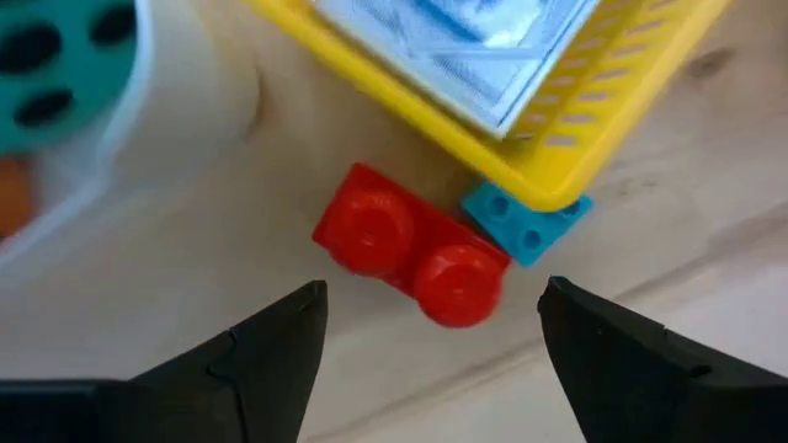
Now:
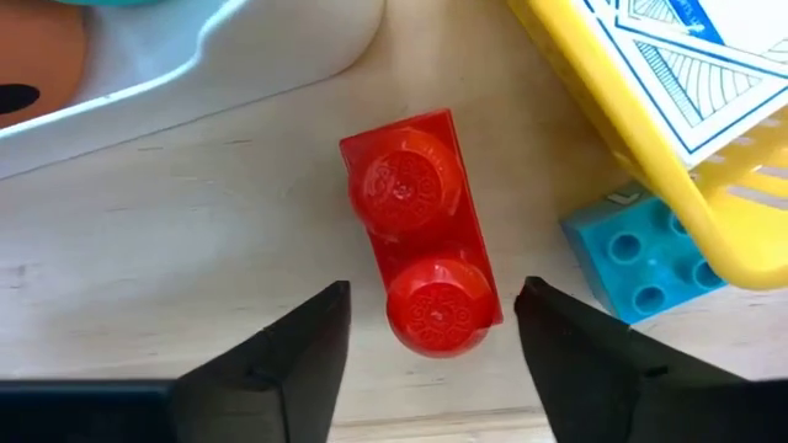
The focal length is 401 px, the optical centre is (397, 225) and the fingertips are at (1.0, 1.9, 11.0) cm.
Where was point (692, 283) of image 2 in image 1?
[559, 218]
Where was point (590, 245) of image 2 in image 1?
[473, 213]
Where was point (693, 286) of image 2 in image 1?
[561, 219]
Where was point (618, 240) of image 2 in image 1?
[493, 203]
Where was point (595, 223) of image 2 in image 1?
[470, 196]
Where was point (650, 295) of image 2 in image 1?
[533, 237]
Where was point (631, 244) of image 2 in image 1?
[502, 202]
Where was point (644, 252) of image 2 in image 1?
[513, 207]
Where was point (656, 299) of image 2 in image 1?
[537, 238]
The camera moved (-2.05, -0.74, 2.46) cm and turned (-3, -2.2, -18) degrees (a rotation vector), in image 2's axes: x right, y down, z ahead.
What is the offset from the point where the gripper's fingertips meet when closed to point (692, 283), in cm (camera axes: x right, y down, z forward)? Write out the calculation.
Match in image 1: (559, 218)
Lens distortion: small
Without the rotation = (559, 218) rotated by (3, 2.2, 18) degrees = (574, 251)
Disparity in x = 574 − 692 = -118 px
Pixels from centre = 574 − 397 = 177 px
Depth = (focal length × move right − pixels from centre × move ahead) / disparity = (401 × (-2.05) − 177 × 2.46) / (-118) = (-822.05 − 435.42) / (-118) = -1257.47 / (-118) = 10.7 cm
Right of the camera = (x − centre x) × depth / focal length = (692 − 397) × 10.7 / 401 = 7.9 cm
Down from the camera = (y − centre y) × depth / focal length = (283 − 225) × 10.7 / 401 = 1.5 cm
Offset = (right, down, depth) − fingertips = (7.9, 1.5, 10.7) − (1.0, 1.9, 11.0) = (6.9, -0.4, -0.3) cm
Between the fingers? no
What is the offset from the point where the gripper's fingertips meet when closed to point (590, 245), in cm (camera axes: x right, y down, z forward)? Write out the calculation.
Match in image 1: (473, 213)
Lens distortion: small
Without the rotation = (473, 213) rotated by (3, 2.2, 18) degrees = (492, 219)
Disparity in x = 492 − 590 = -98 px
Pixels from centre = 492 − 397 = 95 px
Depth = (focal length × move right − pixels from centre × move ahead) / disparity = (401 × (-2.05) − 95 × 2.46) / (-98) = (-822.05 − 233.7) / (-98) = -1055.75 / (-98) = 10.8 cm
Right of the camera = (x − centre x) × depth / focal length = (590 − 397) × 10.8 / 401 = 5.2 cm
Down from the camera = (y − centre y) × depth / focal length = (245 − 225) × 10.8 / 401 = 0.5 cm
Offset = (right, down, depth) − fingertips = (5.2, 0.5, 10.8) − (1.0, 1.9, 11.0) = (4.2, -1.4, -0.2) cm
Between the fingers? maybe
